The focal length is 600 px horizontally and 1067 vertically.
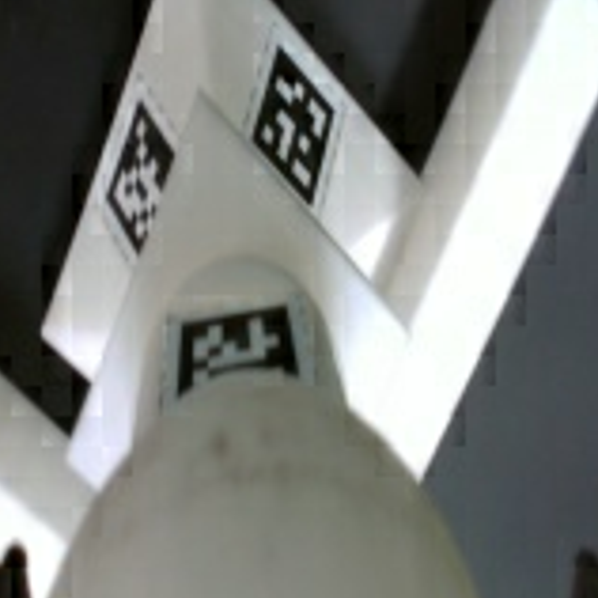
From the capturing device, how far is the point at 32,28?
0.555ft

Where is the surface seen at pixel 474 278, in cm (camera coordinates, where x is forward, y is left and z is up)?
(16.8, -4.8, 0.3)

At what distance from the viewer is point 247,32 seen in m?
0.164

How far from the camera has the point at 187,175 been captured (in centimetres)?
12.1

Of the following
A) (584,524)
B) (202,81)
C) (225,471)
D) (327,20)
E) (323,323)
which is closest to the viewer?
(225,471)

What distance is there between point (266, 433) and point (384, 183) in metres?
0.123

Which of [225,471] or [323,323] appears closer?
[225,471]

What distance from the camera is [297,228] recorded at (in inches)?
4.97

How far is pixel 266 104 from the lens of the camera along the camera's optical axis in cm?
16.4

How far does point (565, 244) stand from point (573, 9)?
0.059 meters

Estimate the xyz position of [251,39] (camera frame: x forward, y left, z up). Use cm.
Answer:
(16.4, 1.3, 4.0)

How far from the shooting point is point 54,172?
178 millimetres

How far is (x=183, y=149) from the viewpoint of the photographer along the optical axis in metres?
0.120

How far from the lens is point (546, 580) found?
0.752ft

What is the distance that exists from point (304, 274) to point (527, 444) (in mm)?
123

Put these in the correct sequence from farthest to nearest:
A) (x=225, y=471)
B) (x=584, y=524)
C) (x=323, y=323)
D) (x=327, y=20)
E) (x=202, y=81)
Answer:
(x=584, y=524), (x=327, y=20), (x=202, y=81), (x=323, y=323), (x=225, y=471)

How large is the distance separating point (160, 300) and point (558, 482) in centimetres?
16.0

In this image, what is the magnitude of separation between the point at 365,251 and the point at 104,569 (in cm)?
12.7

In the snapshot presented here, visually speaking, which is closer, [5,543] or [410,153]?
[5,543]

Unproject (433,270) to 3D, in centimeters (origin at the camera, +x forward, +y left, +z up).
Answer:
(16.8, -3.7, 0.4)

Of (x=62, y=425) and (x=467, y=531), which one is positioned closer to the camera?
(x=62, y=425)

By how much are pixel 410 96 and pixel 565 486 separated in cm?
10.1

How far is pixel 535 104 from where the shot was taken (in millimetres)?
161
